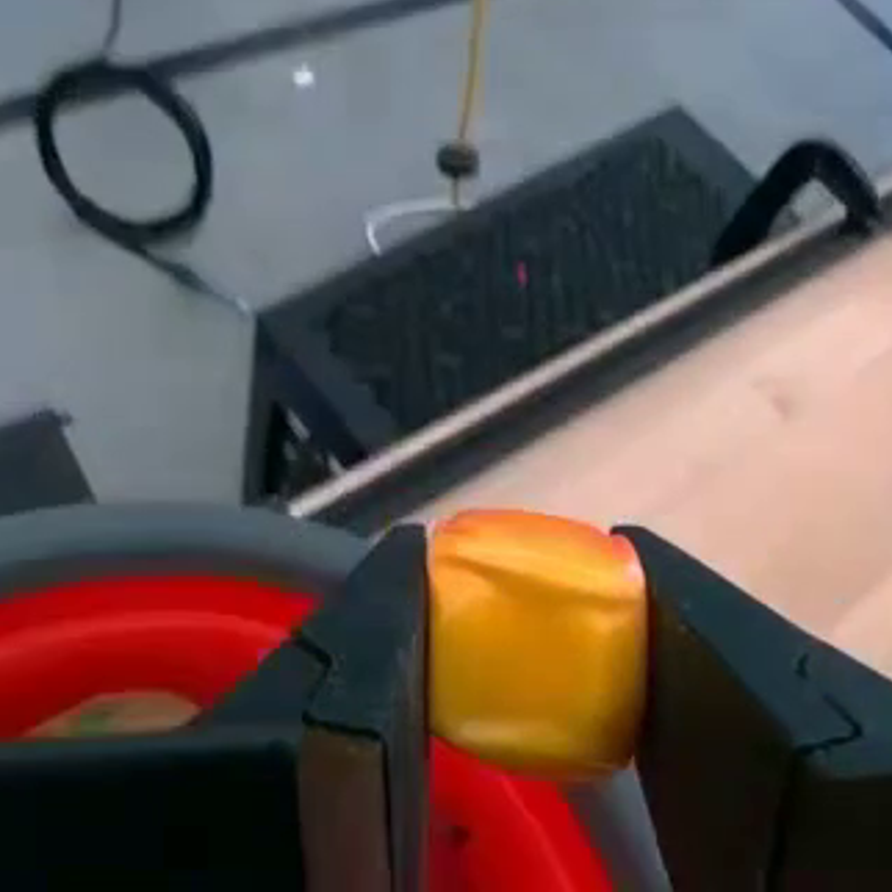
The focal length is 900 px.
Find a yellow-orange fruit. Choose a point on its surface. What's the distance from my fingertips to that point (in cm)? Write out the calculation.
Where the fingertips would meet: pixel (525, 559), depth ≈ 11.0 cm
Yellow-orange fruit: pixel (524, 638), depth ≈ 8.6 cm
Ahead = object depth - fingertip depth = 8.6 - 11.0 = -2.4 cm
Right of the fingertips ≈ -0.2 cm
Down from the fingertips ≈ 0.4 cm
Total distance = sqrt(ahead^2 + right^2 + down^2) = sqrt((-2.4)^2 + (-0.2)^2 + 0.4^2) = 2.4 cm
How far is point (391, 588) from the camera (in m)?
0.086
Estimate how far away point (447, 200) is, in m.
1.698
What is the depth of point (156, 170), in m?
1.562
